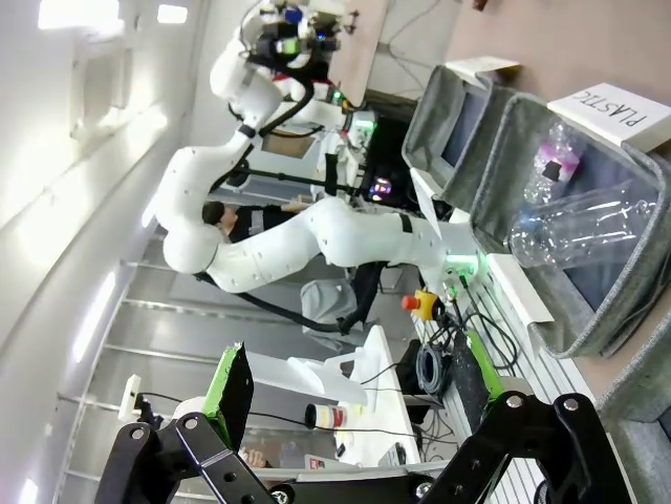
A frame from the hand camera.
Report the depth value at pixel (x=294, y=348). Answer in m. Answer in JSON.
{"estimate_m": 3.33}
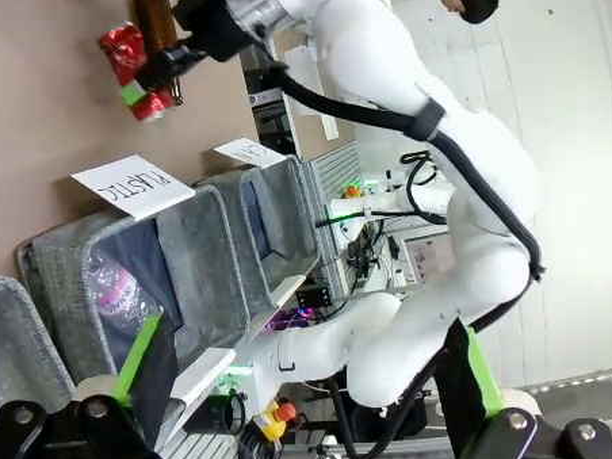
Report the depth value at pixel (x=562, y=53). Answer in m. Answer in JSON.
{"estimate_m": 2.52}
